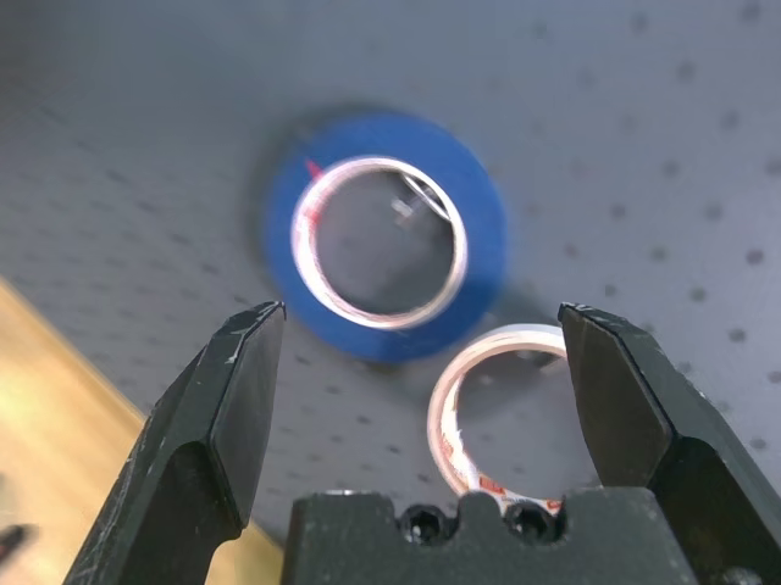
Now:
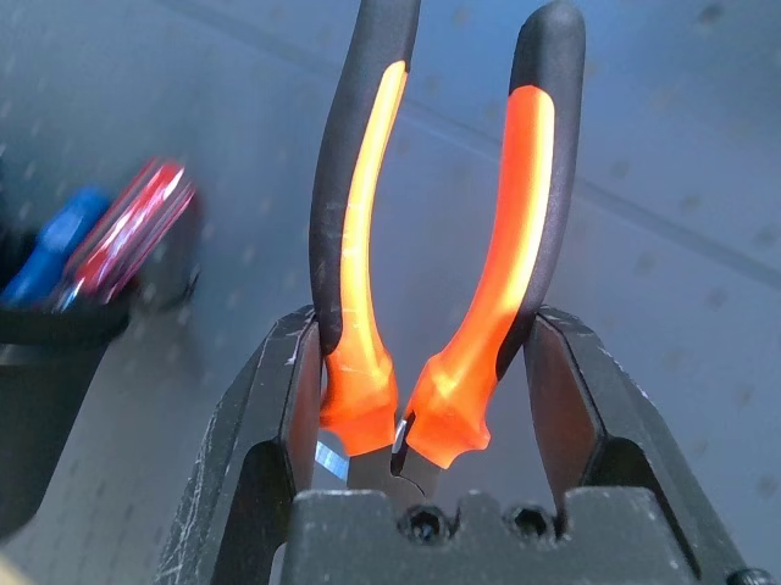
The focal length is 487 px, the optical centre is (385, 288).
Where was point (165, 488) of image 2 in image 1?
[46, 22]
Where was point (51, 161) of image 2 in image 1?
out of view
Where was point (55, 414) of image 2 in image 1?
out of view
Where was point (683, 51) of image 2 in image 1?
out of view
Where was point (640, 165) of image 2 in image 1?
out of view
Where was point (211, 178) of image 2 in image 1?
out of view
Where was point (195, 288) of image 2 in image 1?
out of view
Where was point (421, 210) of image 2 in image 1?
out of view
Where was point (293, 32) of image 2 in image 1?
out of view
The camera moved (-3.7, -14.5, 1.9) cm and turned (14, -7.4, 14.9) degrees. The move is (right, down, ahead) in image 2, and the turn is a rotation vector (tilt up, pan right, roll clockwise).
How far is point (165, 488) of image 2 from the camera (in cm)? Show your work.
Same point in image 1: (46, 22)
Lens distortion: small
With the camera's turn undone = (46, 22) rotated by (-14, 7.4, -14.9) degrees = (118, 245)
Parallax in y = 245 − 488 = -243 px
Pixels from centre = 245 − 288 = -43 px
Depth = (focal length × move down − pixels from centre × move ahead) ÷ parallax = (487 × (-14.5) − (-43) × 1.9) ÷ (-243) = (-7061.5 − (-81.7)) ÷ (-243) = -6979.8 ÷ (-243) = 28.7 cm
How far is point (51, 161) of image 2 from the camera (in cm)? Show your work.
Same point in image 1: out of view, so can't triangulate
Depth by eye ≈ 26.8 cm
